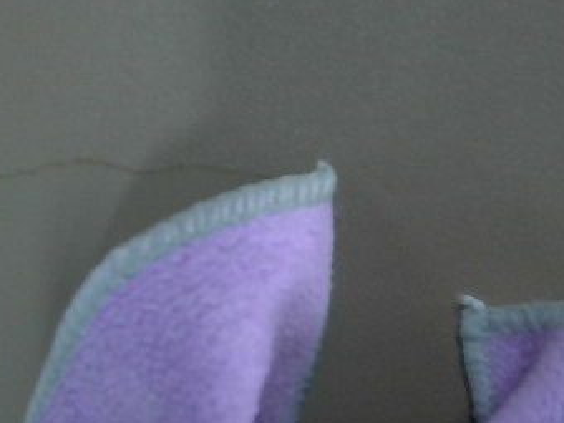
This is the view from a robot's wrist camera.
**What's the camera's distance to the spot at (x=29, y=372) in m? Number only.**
0.163

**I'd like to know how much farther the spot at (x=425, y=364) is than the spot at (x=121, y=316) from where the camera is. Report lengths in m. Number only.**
0.032

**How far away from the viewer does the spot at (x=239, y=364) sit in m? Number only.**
0.122

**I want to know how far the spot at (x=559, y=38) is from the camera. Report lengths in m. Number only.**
0.148

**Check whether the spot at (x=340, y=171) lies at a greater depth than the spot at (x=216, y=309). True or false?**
true

